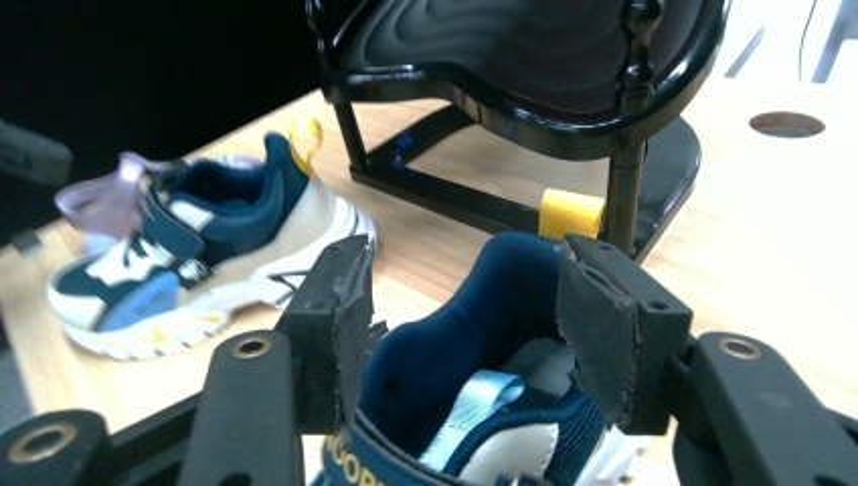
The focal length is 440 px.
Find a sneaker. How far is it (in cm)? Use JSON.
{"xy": [239, 225], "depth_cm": 25.8}
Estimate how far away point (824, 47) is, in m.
1.323
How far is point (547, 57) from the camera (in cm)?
25.3
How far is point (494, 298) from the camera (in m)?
0.169
